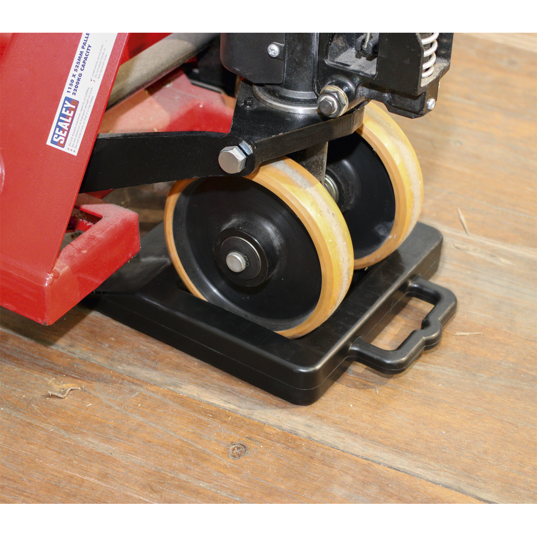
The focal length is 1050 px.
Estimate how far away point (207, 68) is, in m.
1.326
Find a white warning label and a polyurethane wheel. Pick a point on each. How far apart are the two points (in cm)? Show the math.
White warning label: pixel (81, 91), depth ~ 98.0 cm
Polyurethane wheel: pixel (262, 245), depth ~ 105.8 cm
Difference across the image ~ 22.0 cm
Depth difference = 105.8 - 98.0 = 7.8 cm
Total distance = sqrt(difference across the image**2 + depth difference**2) = sqrt(22.0**2 + 7.8**2) = 23.3 cm
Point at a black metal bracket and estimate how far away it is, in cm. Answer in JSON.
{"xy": [206, 146], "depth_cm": 97.9}
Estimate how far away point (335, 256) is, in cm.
102.1
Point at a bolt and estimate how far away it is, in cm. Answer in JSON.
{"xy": [332, 101], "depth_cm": 95.5}
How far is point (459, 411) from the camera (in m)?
1.078
